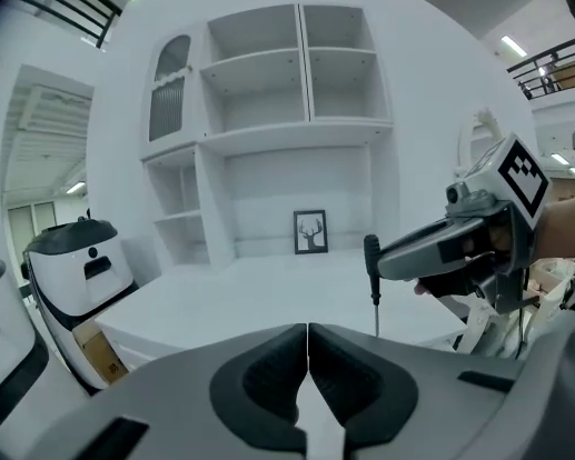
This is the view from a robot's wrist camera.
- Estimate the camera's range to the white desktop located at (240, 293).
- 50.6 cm.
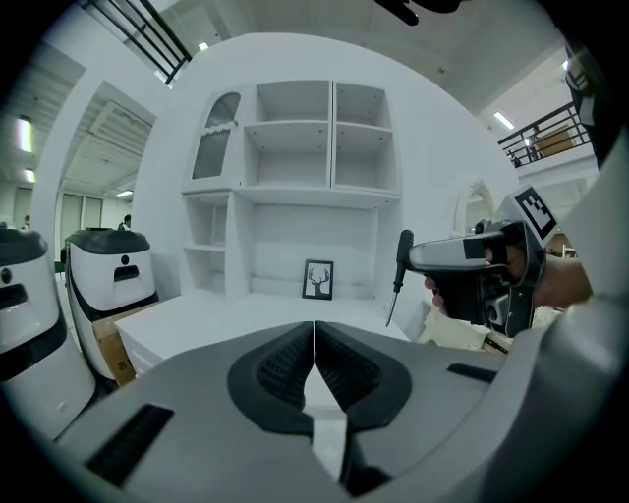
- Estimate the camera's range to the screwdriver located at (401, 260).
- 15.2 cm.
